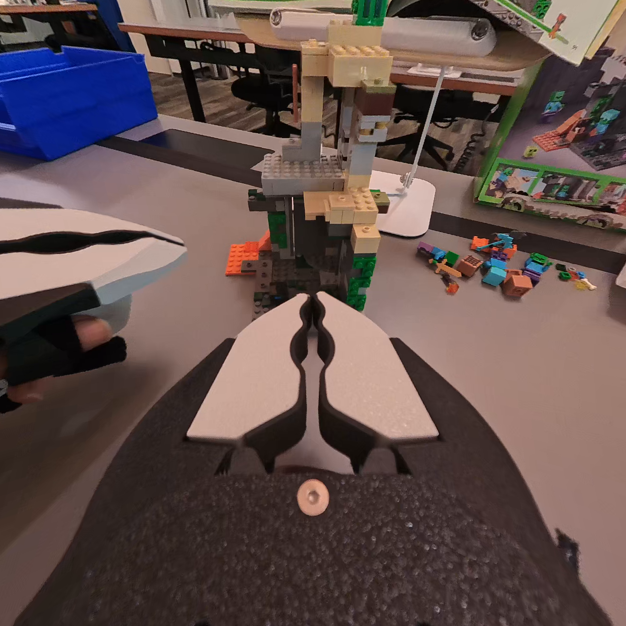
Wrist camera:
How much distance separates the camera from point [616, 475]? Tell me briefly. From where the picture was taken, point [616, 475] is about 16.4 centimeters away.
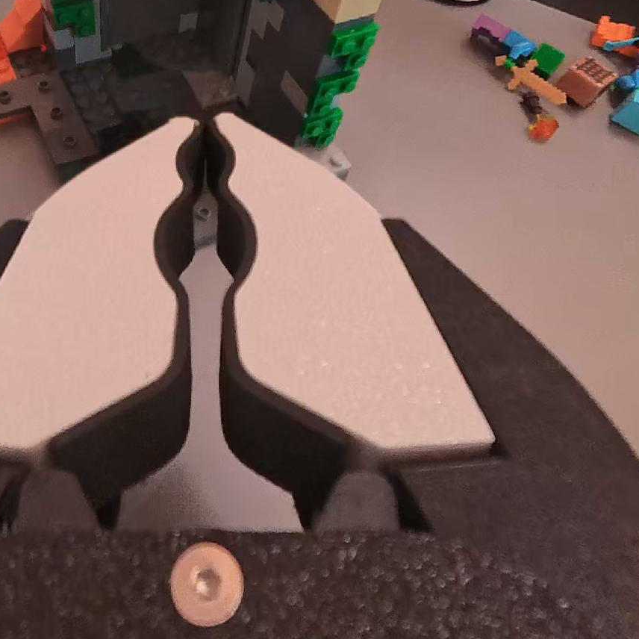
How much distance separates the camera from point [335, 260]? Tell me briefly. From where the picture was taken, point [335, 260] is about 9.0 centimeters away.
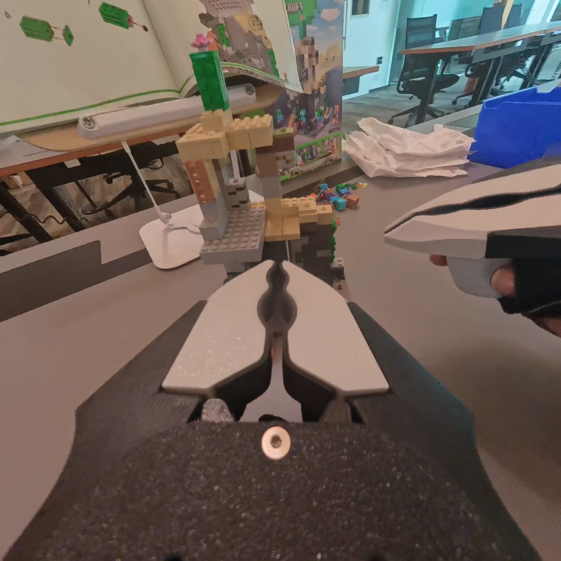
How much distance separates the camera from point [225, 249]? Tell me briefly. From where the picture was taken, point [225, 249] is about 18.6 centimeters away.
